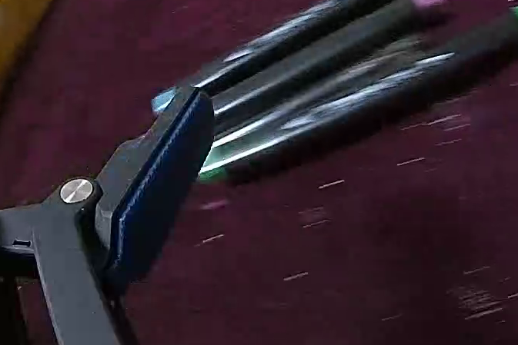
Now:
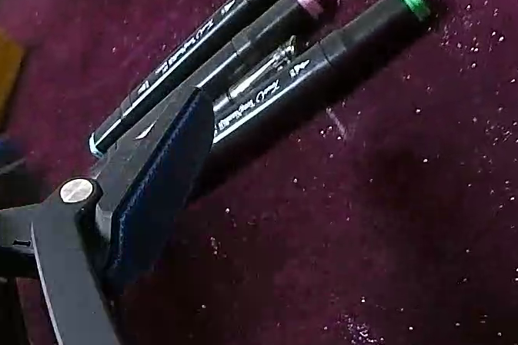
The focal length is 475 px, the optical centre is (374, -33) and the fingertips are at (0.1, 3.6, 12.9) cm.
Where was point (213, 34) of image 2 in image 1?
[326, 16]
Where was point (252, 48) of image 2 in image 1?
[371, 36]
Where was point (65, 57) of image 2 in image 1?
[111, 8]
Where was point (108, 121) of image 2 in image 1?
[184, 83]
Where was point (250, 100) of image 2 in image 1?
[367, 85]
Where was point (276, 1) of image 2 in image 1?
out of view
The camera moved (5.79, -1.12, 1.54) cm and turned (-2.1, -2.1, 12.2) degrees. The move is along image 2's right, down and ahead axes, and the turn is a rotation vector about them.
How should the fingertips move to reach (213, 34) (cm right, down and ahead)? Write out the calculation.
Match in image 1: (326, 16)
Lens distortion: small
Without the rotation = (326, 16) rotated by (2.1, 2.1, -12.2) degrees = (353, 6)
Parallax in x = 353 - 213 = 140 px
Pixels from centre = 353 - 374 = -21 px
Depth = (focal length * move right - pixels from centre * move ahead) / parallax = (475 * 5.79 - (-21) * 1.54) / 140 = (2750.25 - (-32.34)) / 140 = 2782.59 / 140 = 19.9 cm
Right of the camera ~ -7.1 cm
Down from the camera ~ 3.0 cm
From the fingertips = (right, down, depth) - fingertips = (-7.1, 3.0, 19.9) - (0.1, 3.6, 12.9) = (-7.2, -0.6, 7.0) cm
If I closed now, would that point be between the fingertips? no
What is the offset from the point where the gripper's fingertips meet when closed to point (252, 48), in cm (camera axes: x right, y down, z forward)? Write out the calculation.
Match in image 1: (371, 36)
Lens distortion: small
Without the rotation = (371, 36) rotated by (2.1, 2.1, -12.2) degrees = (401, 16)
Parallax in x = 401 - 252 = 149 px
Pixels from centre = 401 - 374 = 27 px
Depth = (focal length * move right - pixels from centre * move ahead) / parallax = (475 * 5.79 - 27 * 1.54) / 149 = (2750.25 - 41.58) / 149 = 2708.67 / 149 = 18.2 cm
Right of the camera ~ -4.9 cm
Down from the camera ~ 3.2 cm
From the fingertips = (right, down, depth) - fingertips = (-4.9, 3.2, 18.2) - (0.1, 3.6, 12.9) = (-5.0, -0.4, 5.3) cm
If I closed now, would that point be between the fingertips? no
